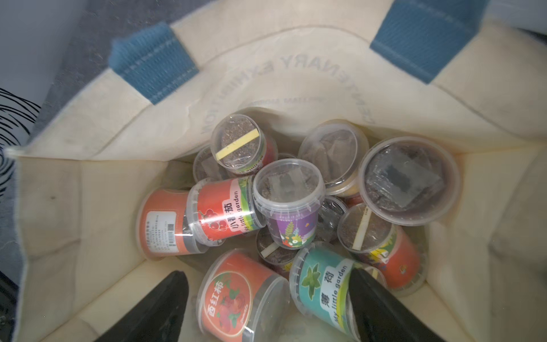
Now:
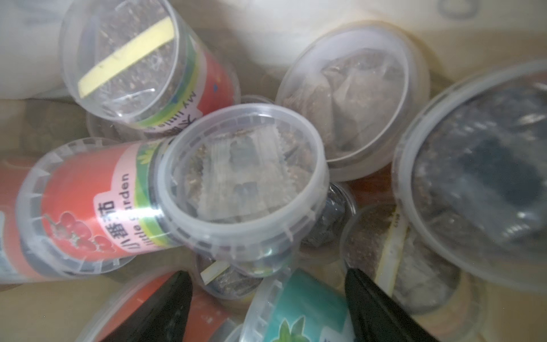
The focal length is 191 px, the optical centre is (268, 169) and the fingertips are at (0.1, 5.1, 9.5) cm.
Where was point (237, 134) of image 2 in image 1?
[281, 173]
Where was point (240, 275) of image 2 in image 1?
[283, 250]
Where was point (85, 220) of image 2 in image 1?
[217, 212]
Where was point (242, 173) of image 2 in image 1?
[287, 188]
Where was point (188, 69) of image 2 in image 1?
[262, 146]
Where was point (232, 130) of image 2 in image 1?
[279, 171]
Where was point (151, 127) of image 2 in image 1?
[243, 171]
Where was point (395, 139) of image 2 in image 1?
[356, 171]
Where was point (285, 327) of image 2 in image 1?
[310, 269]
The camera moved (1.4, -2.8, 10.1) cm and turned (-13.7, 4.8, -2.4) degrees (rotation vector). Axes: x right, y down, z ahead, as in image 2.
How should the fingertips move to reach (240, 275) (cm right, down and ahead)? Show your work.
In image 1: (283, 250)
Lens distortion: small
Without the rotation = (283, 250) rotated by (13.7, -4.8, 2.4) degrees = (264, 200)
Shift in y = 200 - 275 = -75 px
Pixels from centre = 200 - 169 = 31 px
Depth = (focal length × move down - pixels from centre × move ahead) / shift = (191 × (-2.8) - 31 × 10.1) / (-75) = (-534.8 - 313.1) / (-75) = -847.9 / (-75) = 11.3 cm
Right of the camera ≈ -1.6 cm
Down from the camera ≈ 5.8 cm
From the fingertips = (right, down, depth) - fingertips = (-1.6, 5.8, 11.3) - (0.1, 5.1, 9.5) = (-1.7, 0.7, 1.8) cm
Between the fingers? maybe
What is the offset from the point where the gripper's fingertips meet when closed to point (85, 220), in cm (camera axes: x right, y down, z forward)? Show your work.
In image 1: (217, 212)
Lens distortion: small
Without the rotation = (217, 212) rotated by (13.7, -4.8, 2.4) degrees = (200, 164)
Shift in x = 200 - 85 = 115 px
Pixels from centre = 200 - 268 = -68 px
Depth = (focal length × move right - pixels from centre × move ahead) / shift = (191 × 1.4 - (-68) × 10.1) / 115 = (267.4 - (-686.8)) / 115 = 954.2 / 115 = 8.3 cm
Right of the camera ≈ -8.0 cm
Down from the camera ≈ 2.0 cm
From the fingertips = (right, down, depth) - fingertips = (-8.0, 2.0, 8.3) - (0.1, 5.1, 9.5) = (-8.1, -3.1, -1.2) cm
Between the fingers? no
